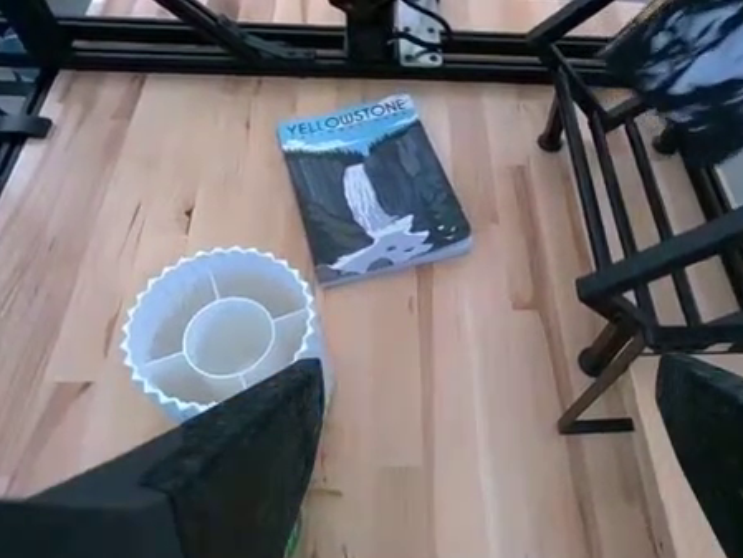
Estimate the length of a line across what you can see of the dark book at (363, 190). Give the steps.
Physical size ≈ 15.1 cm
Endpoints: (300, 208), (442, 169)
Size in pixels = √((442 - 300)² + (208 - 169)²) = 147 px
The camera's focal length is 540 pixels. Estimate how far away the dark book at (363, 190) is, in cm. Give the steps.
Depth = focal length × physical size / size in pixels = 540 × 15.1 / 147 = 55.5 cm
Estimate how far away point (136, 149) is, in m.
0.566
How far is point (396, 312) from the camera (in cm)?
49.4
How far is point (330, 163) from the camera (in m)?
0.569
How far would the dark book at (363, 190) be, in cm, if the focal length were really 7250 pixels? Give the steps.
Depth = focal length × physical size / size in pixels = 7250 × 15.1 / 147 = 744.7 cm
